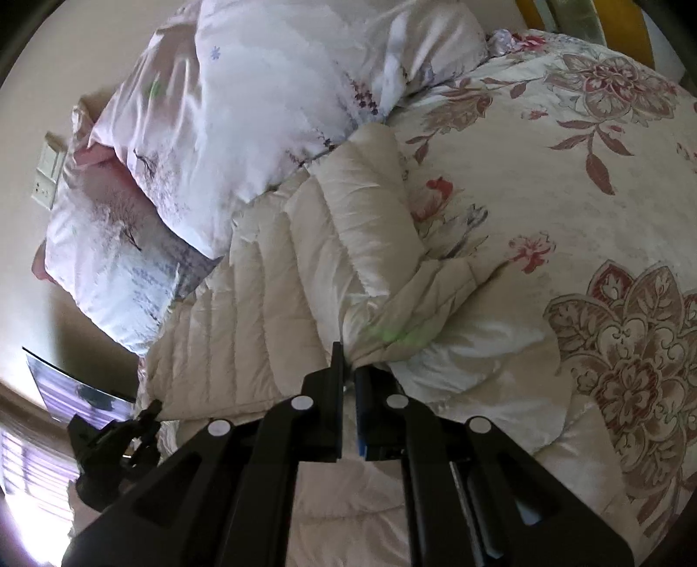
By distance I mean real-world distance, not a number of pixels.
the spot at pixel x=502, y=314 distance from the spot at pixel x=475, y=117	0.198 m
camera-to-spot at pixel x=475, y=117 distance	0.192 m
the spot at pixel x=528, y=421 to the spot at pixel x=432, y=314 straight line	0.062 m
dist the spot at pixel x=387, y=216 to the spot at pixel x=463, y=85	0.241 m
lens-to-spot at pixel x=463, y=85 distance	0.223 m
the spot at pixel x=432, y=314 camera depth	0.106 m
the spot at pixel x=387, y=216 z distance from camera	0.134 m
